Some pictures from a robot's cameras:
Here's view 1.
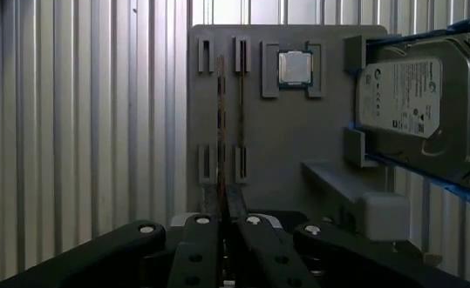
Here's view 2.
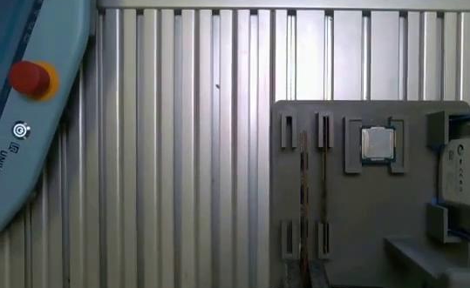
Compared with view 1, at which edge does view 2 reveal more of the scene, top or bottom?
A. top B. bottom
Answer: A.
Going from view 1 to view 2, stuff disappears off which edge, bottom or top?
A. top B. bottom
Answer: B.
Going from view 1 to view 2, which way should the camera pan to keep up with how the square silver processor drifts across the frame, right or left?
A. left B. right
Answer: B.
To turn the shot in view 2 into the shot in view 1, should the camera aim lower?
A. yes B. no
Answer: A.
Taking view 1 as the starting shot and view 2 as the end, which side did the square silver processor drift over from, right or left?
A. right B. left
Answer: B.
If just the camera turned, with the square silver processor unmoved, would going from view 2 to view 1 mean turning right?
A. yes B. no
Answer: A.
